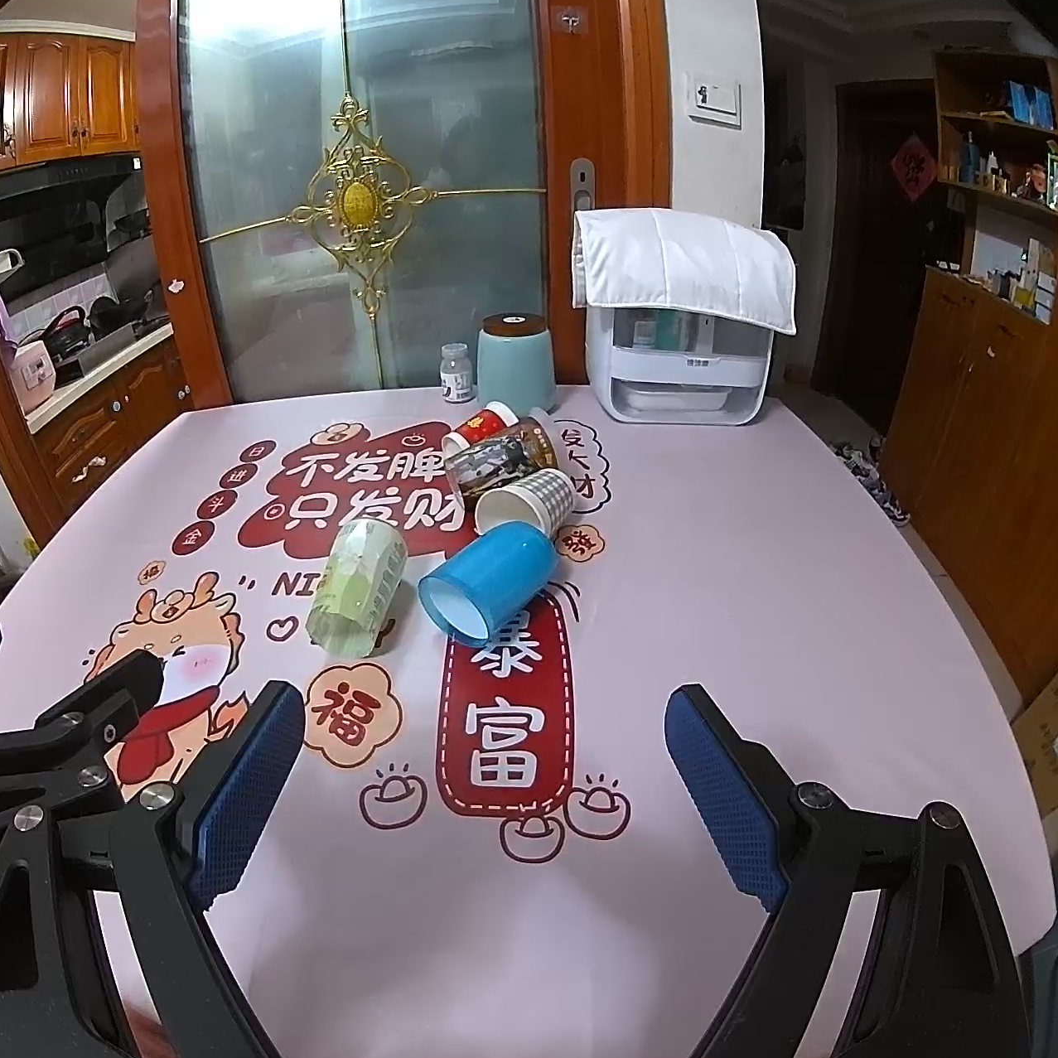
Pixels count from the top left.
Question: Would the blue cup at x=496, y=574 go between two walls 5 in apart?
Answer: yes

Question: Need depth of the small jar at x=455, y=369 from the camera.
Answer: Looks like 29 in.

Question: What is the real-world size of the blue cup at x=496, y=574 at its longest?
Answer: close to 5 in

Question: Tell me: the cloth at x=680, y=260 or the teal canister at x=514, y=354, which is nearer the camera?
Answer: Pretty sure it's the cloth.

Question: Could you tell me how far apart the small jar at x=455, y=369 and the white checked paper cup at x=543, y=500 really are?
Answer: Looks like 15 in.

